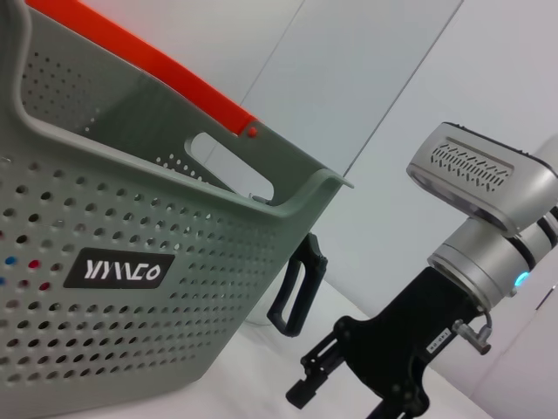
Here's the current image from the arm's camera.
Find out if the orange strip at pixel column 158, row 71 is farther than 100 centimetres from the camera
no

How far is the orange strip at pixel column 158, row 71 to pixel column 37, row 114 in cm? A rough figure will do. Just the number.
11

How far would I have to move to get from pixel column 313, row 248 to pixel column 268, row 222 in a straight line in cm? A rough figure will do. Just the number.
23

